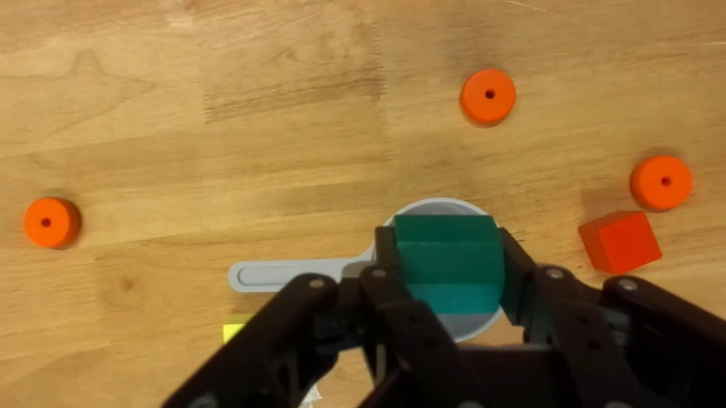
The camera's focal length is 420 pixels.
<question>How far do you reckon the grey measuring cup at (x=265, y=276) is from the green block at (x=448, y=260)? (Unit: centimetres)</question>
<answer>Roughly 13.7 centimetres.</answer>
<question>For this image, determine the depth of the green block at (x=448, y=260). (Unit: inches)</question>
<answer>Around 6.0 inches.</answer>
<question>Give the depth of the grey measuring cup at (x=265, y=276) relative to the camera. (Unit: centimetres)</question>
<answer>The grey measuring cup at (x=265, y=276) sits about 25.1 centimetres away.</answer>
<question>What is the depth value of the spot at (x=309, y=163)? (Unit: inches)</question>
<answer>Close to 12.1 inches.</answer>
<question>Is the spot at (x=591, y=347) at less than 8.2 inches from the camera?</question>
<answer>yes</answer>
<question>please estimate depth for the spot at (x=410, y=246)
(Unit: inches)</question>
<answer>Roughly 6.1 inches.</answer>
